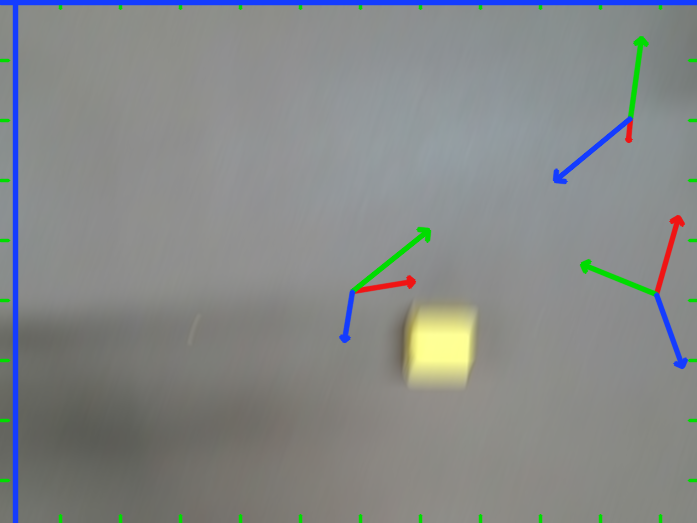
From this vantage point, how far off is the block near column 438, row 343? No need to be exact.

548 mm

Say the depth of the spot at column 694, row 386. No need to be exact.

593 mm

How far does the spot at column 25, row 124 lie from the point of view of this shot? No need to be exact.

572 mm

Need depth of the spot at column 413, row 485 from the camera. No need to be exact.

601 mm

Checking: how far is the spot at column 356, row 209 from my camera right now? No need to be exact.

579 mm

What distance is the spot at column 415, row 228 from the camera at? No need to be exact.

581 mm

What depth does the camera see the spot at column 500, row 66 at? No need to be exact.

569 mm

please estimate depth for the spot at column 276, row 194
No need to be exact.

578 mm

